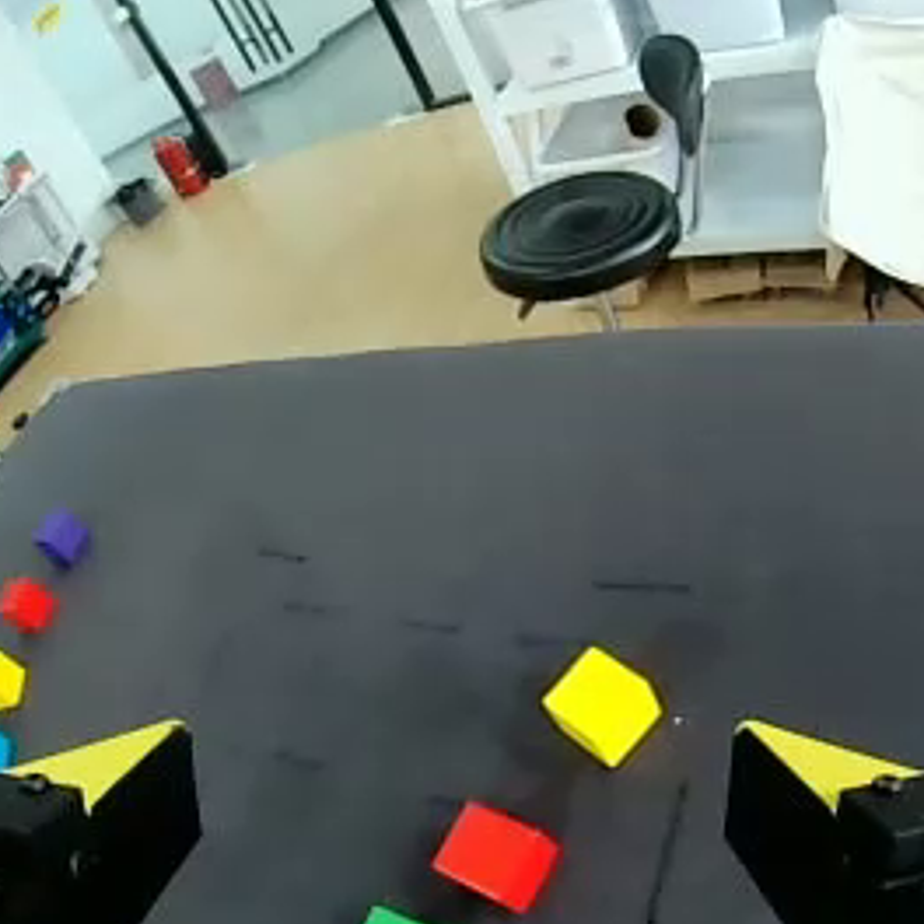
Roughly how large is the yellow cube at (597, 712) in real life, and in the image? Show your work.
Actual size ≈ 3.5 cm
Endpoints: (573, 741), (635, 669)
Apparent size = √((635 − 573)² + (741 − 669)²) = 95 px
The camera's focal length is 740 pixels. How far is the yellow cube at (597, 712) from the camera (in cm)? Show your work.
Distance = focal length × actual size ÷ apparent size = 740 × 3.5 ÷ 95 = 27.3 cm
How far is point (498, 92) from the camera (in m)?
1.456
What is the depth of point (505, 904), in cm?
24.9
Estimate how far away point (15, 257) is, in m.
3.839
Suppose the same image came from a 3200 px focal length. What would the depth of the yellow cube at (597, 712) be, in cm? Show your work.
Distance = focal length × actual size ÷ apparent size = 3200 × 3.5 ÷ 95 = 117.9 cm
